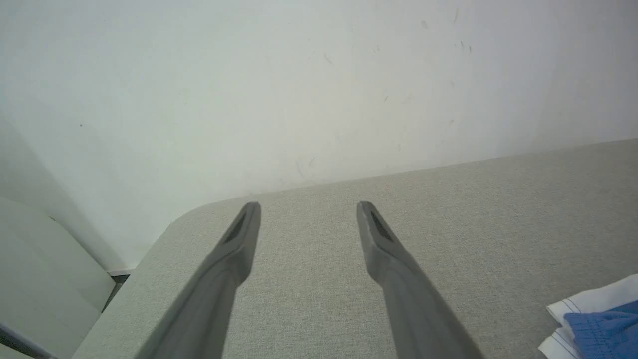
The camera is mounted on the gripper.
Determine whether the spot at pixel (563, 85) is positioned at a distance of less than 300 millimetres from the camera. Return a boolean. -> False
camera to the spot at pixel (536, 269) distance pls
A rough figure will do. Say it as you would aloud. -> Two hundred forty-nine millimetres
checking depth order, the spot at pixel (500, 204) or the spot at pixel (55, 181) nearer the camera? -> The spot at pixel (500, 204)
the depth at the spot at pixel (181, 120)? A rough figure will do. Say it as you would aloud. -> Six hundred six millimetres
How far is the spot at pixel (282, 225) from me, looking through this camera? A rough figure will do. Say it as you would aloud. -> Four hundred nine millimetres
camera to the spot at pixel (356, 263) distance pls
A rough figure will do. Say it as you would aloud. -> Three hundred six millimetres
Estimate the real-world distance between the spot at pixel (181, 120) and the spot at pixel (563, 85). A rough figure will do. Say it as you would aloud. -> Nine hundred eleven millimetres
